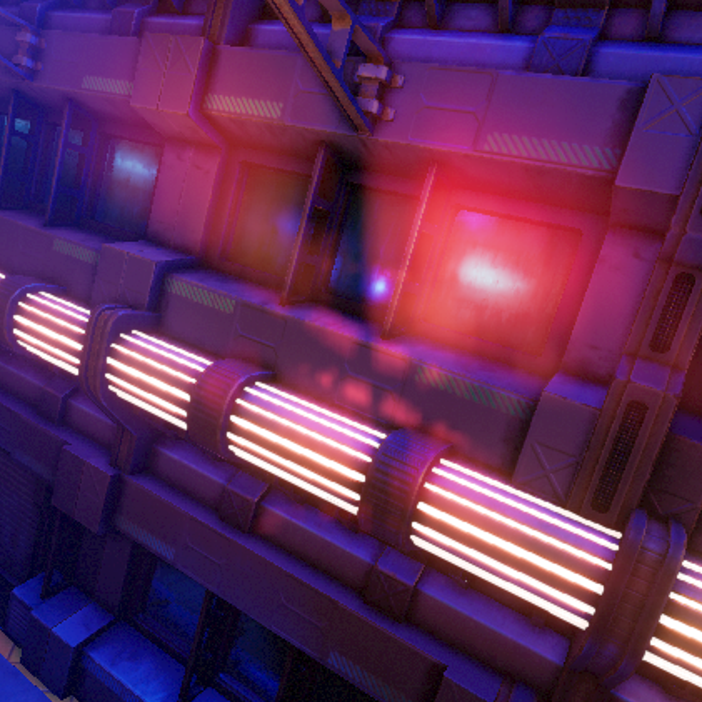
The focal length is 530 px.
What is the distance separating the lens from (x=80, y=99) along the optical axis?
22.2 ft

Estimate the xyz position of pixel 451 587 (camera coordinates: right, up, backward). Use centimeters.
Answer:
(91, -216, -471)

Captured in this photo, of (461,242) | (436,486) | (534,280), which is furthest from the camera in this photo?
(461,242)

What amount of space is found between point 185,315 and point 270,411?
1807 mm

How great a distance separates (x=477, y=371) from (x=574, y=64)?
8.10 ft

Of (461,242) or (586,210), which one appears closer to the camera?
(586,210)

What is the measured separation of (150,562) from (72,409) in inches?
87.6

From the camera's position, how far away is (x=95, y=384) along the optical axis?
18.0 ft

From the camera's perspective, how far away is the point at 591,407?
3719 mm

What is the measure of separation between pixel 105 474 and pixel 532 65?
19.3 ft

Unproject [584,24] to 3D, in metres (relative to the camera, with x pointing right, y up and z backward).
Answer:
(1.85, 2.57, -4.28)

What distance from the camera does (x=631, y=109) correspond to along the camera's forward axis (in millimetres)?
3777

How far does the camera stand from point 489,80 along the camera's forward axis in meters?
4.26

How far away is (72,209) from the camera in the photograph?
7.34m

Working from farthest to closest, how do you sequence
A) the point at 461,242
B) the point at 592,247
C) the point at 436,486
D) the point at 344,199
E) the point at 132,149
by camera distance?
the point at 132,149
the point at 344,199
the point at 461,242
the point at 592,247
the point at 436,486

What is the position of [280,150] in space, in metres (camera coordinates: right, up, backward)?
(-0.72, 2.08, -5.76)

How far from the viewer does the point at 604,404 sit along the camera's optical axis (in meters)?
3.53

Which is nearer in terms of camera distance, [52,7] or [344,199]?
[344,199]

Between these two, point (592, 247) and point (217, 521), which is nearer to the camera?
point (592, 247)

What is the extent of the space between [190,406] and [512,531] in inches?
115

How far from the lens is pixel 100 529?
6.19m

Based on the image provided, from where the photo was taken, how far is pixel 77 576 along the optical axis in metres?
7.17

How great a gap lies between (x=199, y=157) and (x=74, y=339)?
244cm
